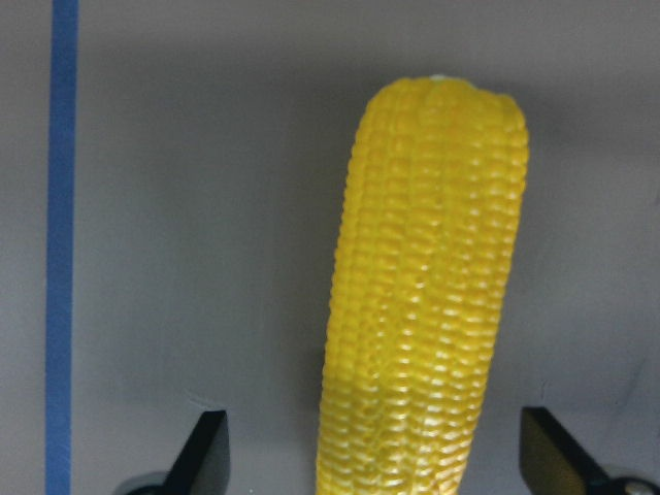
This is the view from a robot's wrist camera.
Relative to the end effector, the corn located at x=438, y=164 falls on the right.
